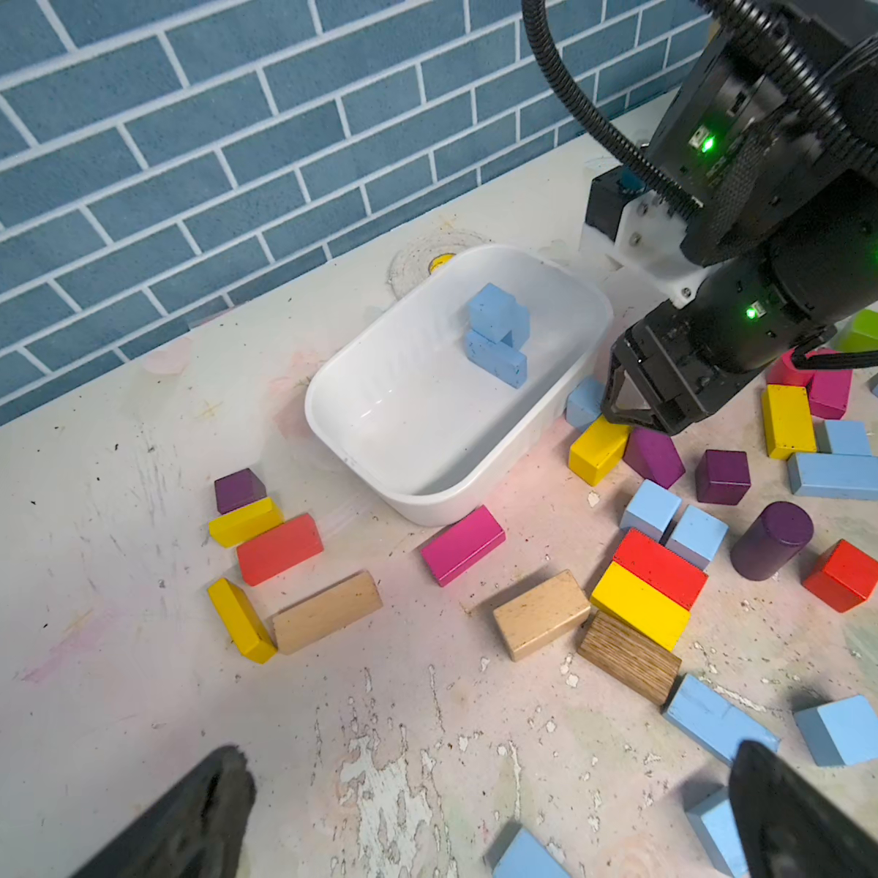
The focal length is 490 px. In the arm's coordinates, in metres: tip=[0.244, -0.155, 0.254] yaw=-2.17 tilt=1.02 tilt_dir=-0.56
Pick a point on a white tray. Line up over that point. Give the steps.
White tray: at (421, 422)
Spot straight below the gripper: (514, 780)
Offset right in the picture ≈ -0.074 m
Offset up in the picture ≈ 0.254 m
Picture right, in the arm's axes = (cos(yaw), sin(yaw)) = (cos(-2.17), sin(-2.17)) = (-0.564, -0.826)
Picture up, in the arm's axes = (-sin(yaw), cos(yaw)) = (0.826, -0.564)
Move = offset right * picture right + offset up * picture up = -0.074 * (-0.564, -0.826) + 0.254 * (0.826, -0.564) = (0.252, -0.082) m
Target = tip + move = (0.244, -0.155) + (0.252, -0.082) = (0.496, -0.237) m
Distance to move = sqrt(0.252^2 + (-0.082)^2) = 0.265 m
Already lined up (within 0.02 m)? 0.265 >= 0.02, so no
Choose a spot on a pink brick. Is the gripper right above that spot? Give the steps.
Pink brick: at (460, 546)
Spot straight below the gripper: (514, 780)
Offset right in the picture ≈ -0.036 m
Offset up in the picture ≈ 0.138 m
Picture right, in the arm's axes = (cos(yaw), sin(yaw)) = (cos(-2.17), sin(-2.17)) = (-0.564, -0.826)
Picture up, in the arm's axes = (-sin(yaw), cos(yaw)) = (0.826, -0.564)
Move = offset right * picture right + offset up * picture up = -0.036 * (-0.564, -0.826) + 0.138 * (0.826, -0.564) = (0.134, -0.048) m
Target = tip + move = (0.244, -0.155) + (0.134, -0.048) = (0.378, -0.203) m
Distance to move = sqrt(0.134^2 + (-0.048)^2) = 0.142 m
Lined up (within 0.02 m)? 0.142 >= 0.02, so no
